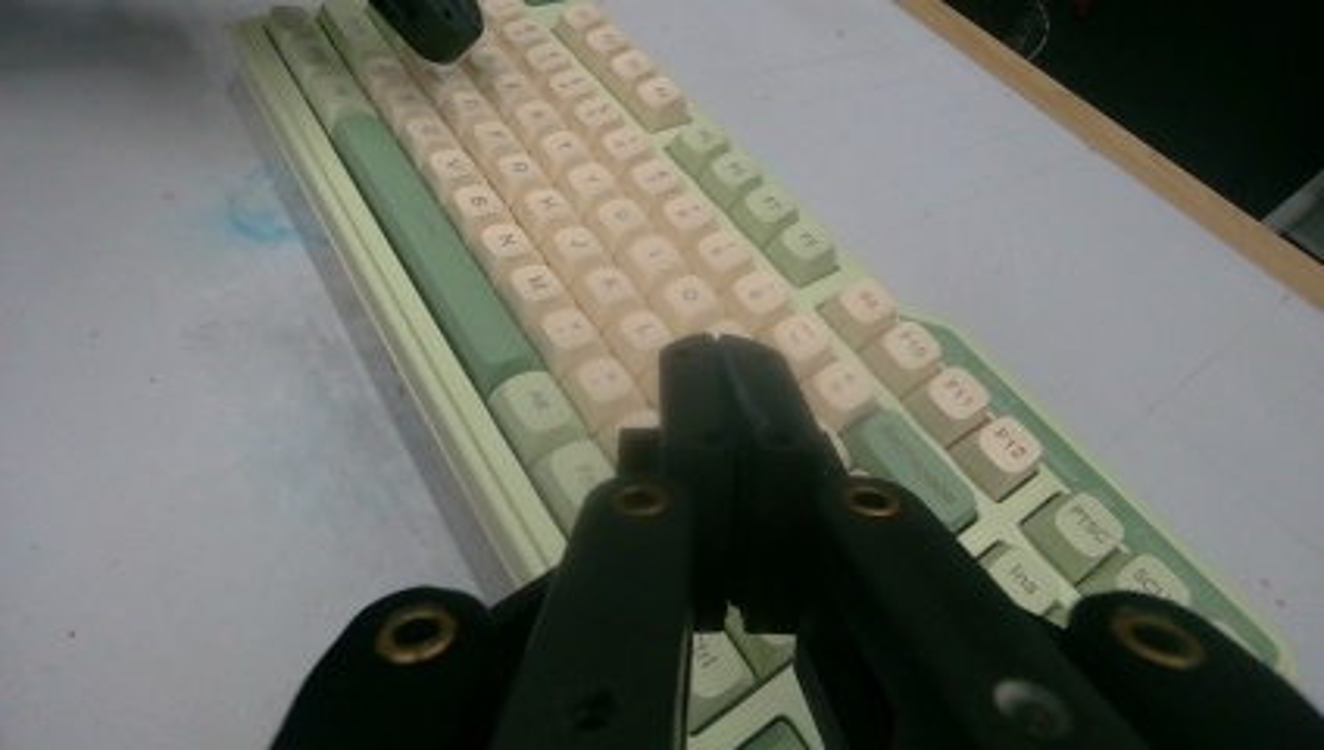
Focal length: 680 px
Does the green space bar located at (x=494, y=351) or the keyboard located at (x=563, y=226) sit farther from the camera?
The keyboard
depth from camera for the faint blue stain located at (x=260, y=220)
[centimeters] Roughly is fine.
23 cm
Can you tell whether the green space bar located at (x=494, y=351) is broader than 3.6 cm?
No
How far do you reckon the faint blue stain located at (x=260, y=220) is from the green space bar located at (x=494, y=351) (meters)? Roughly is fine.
0.11 m
